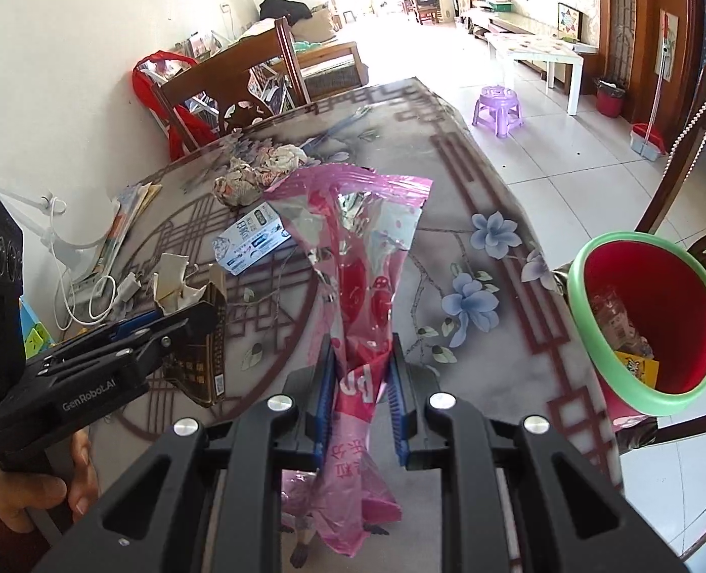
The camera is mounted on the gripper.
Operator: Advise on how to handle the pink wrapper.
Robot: Pinch it firmly; it's thin and floppy.
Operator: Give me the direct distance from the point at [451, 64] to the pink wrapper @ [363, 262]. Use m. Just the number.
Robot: 2.965
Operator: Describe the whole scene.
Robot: A black gripper holds up an empty-looking pink wrapper over a table with a floral pattern. Other small boxes, papers and a white cable lie on the table, and a red bin with a green rim stands to the right. Behind the table is a bright tiled room with a wooden chair, a purple stool and a white table.
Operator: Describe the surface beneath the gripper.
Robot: It is a greyish tabletop decorated with blue flowers and dark red geometric lines.
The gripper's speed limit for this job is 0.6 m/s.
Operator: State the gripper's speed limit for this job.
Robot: The speed limit is 0.6 m/s.
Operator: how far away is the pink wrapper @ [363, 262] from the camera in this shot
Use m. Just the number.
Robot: 0.124
